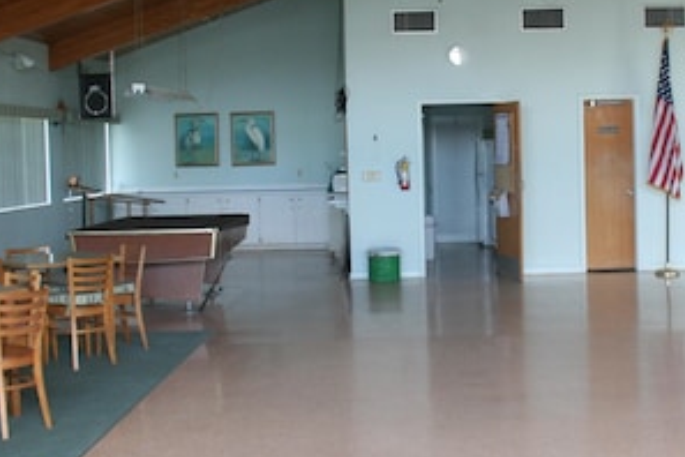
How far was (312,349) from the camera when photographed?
8.07 m

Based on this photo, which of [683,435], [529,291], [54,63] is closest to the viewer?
[683,435]

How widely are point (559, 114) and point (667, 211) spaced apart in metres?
1.74

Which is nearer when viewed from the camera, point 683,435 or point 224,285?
point 683,435

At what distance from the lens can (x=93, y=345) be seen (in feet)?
28.1

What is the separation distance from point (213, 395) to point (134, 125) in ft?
34.6

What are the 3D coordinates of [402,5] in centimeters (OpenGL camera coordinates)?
(71, 263, -1194)

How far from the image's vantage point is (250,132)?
1645 cm

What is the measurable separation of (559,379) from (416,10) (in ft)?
20.9

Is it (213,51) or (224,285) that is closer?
(224,285)

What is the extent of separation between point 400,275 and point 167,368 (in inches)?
194

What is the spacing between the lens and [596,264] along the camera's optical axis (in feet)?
39.8

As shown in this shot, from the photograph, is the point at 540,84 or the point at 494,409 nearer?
the point at 494,409

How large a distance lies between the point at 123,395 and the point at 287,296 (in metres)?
4.52

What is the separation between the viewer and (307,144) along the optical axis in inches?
648

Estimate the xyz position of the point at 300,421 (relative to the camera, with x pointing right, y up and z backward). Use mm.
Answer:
(-226, -1089, -5928)

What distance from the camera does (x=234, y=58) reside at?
53.8ft

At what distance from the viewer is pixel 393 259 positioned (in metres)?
11.8

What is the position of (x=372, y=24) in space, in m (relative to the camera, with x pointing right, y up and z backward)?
(0.36, 2.41, -11.98)

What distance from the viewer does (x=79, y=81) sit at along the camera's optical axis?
48.1 feet

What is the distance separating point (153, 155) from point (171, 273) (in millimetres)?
6819

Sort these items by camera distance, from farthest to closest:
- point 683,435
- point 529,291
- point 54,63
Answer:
point 54,63 → point 529,291 → point 683,435

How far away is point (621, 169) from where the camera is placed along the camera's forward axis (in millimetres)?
11993
